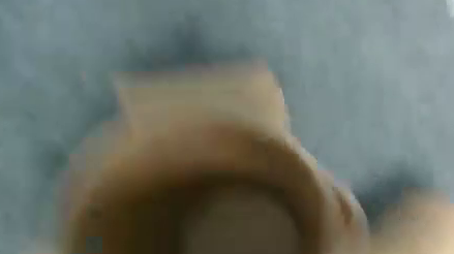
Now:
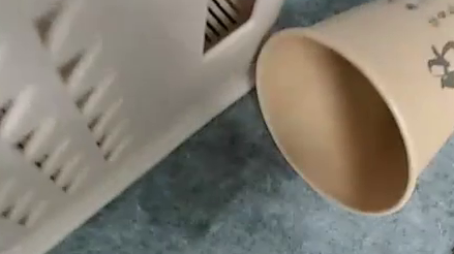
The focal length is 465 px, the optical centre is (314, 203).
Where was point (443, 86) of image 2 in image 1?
out of view
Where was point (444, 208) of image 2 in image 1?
out of view
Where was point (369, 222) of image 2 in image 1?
out of view
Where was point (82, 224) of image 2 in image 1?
out of view
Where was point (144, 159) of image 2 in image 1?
out of view
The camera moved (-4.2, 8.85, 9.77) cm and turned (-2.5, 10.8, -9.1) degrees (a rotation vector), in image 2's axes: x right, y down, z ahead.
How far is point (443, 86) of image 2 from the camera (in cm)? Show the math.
Same point in image 1: out of view, so can't triangulate
Depth ≈ 15.9 cm
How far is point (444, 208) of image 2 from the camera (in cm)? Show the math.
Same point in image 1: out of view, so can't triangulate
Depth ≈ 22.2 cm
